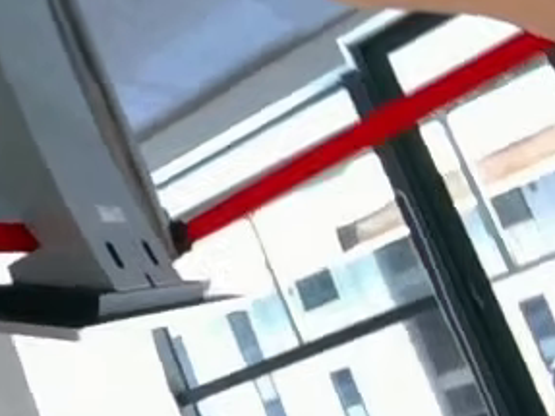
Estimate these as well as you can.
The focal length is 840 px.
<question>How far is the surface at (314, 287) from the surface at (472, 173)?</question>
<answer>~86 cm</answer>
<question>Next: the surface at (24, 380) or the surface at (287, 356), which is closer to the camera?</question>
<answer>the surface at (24, 380)</answer>
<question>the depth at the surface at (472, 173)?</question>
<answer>~393 cm</answer>
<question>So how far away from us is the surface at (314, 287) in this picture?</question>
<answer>~409 cm</answer>
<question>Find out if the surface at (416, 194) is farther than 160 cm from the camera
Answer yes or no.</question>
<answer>yes</answer>
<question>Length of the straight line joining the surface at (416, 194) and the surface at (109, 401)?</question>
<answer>~160 cm</answer>
